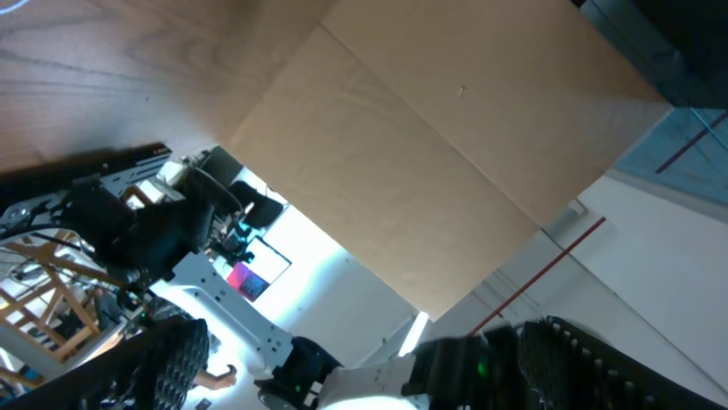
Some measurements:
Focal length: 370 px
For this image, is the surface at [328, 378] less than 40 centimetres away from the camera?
no
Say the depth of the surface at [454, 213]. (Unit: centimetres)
98.7 centimetres
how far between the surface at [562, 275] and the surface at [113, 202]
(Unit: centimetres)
331.7 centimetres
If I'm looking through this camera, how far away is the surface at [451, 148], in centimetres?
93.9 centimetres
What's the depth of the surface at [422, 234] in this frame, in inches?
39.8 inches
